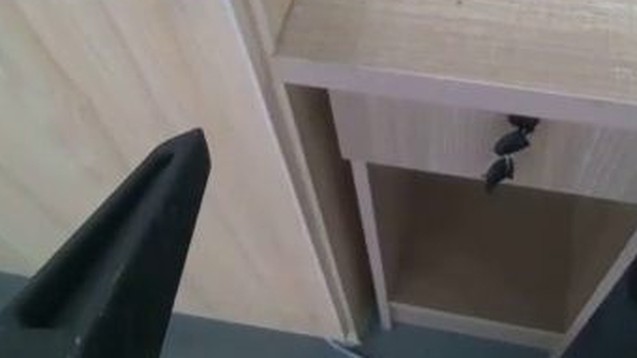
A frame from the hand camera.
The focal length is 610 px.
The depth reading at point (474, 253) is 88.4 cm.
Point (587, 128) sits 38.6 cm from the camera.
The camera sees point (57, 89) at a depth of 46.2 cm.
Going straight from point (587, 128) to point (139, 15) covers 28.9 cm.
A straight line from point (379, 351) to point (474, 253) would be 21.4 cm long.
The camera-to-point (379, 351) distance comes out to 94.2 cm.
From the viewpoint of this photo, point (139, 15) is 37.2 cm away.
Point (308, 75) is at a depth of 40.6 cm.
